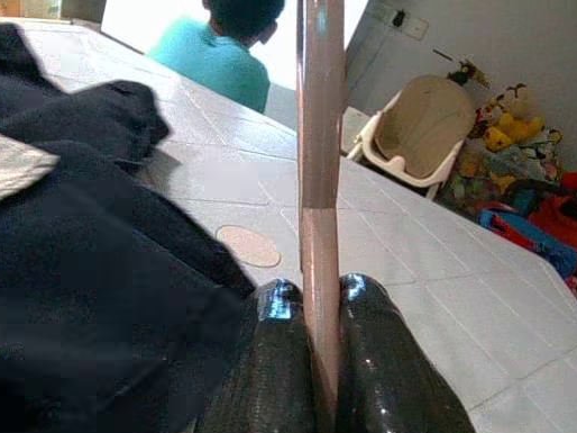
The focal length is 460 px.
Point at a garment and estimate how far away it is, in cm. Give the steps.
Location: (217, 62)
Endpoints: (165, 34), (268, 87)
Size in the image = sqrt((268 - 165)^2 + (87 - 34)^2) = 116 px
Actual size ≈ 23.4 cm
Distance from the camera = focal length * actual size / size in the image = 460 * 23.4 / 116 = 92.8 cm
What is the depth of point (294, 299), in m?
0.085
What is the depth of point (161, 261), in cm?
19.3
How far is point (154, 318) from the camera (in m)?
0.178
